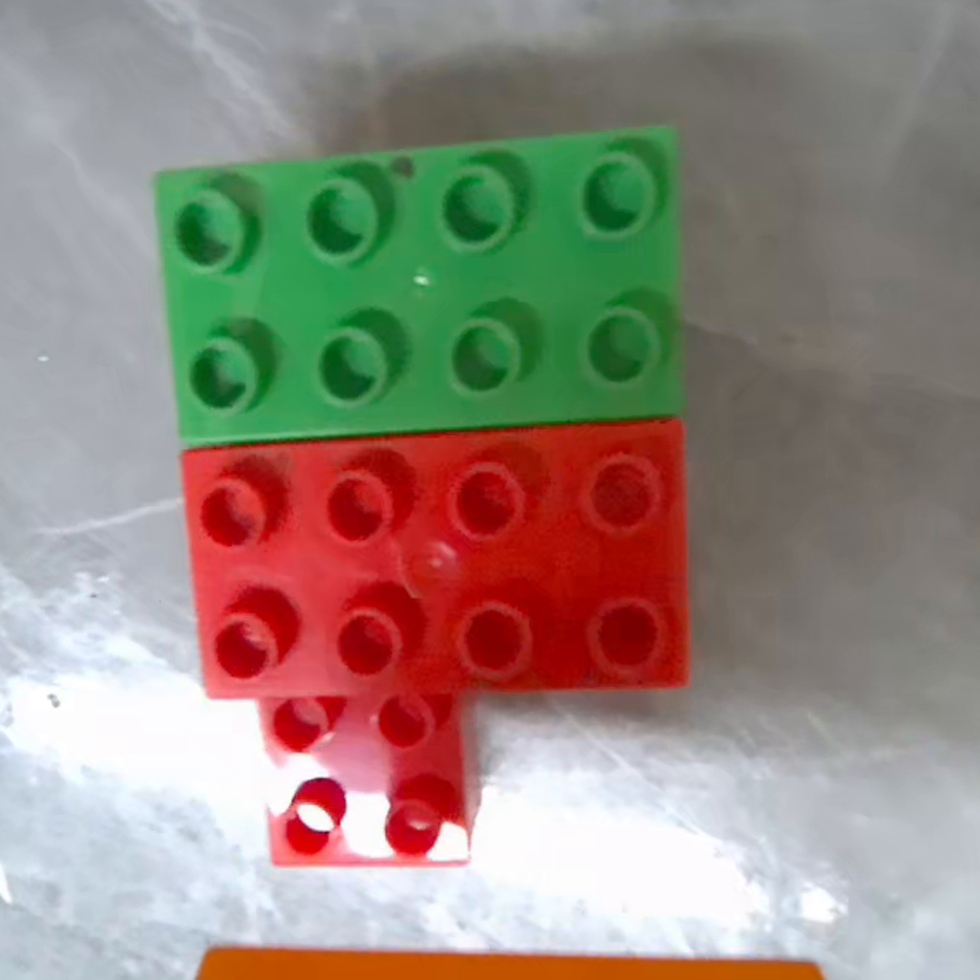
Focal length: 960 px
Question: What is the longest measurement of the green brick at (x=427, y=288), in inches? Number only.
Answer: 2.5

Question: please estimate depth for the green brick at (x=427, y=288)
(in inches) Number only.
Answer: 4.6

